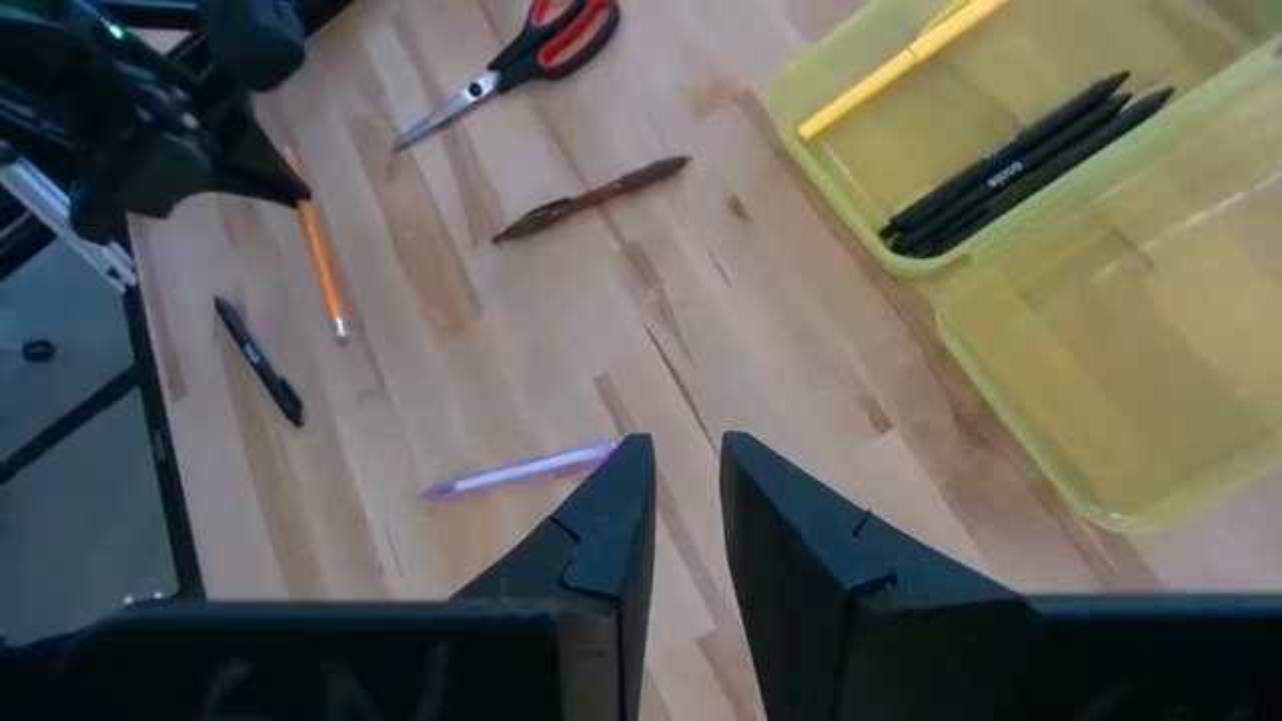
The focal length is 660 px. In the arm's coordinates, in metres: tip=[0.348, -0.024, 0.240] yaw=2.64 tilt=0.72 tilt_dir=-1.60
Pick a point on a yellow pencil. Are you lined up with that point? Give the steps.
Yellow pencil: at (902, 65)
Where the gripper would land, going straight down: (838, 516)
Error right in the picture ≈ 0.055 m
Error up in the picture ≈ 0.243 m
Picture right, in the arm's axes = (cos(yaw), sin(yaw)) = (cos(2.64), sin(2.64)) = (-0.877, 0.481)
Picture up, in the arm's axes = (-sin(yaw), cos(yaw)) = (-0.481, -0.877)
Move = error right × picture right + error up × picture up = 0.055 × (-0.877, 0.481) + 0.243 × (-0.481, -0.877) = (-0.165, -0.187) m
New position = tip + move = (0.348, -0.024) + (-0.165, -0.187) = (0.183, -0.211) m
Distance to move = √((-0.165)² + (-0.187)²) = 0.249 m
Lined up (within 0.02 m)? 0.249 ≥ 0.02, so no
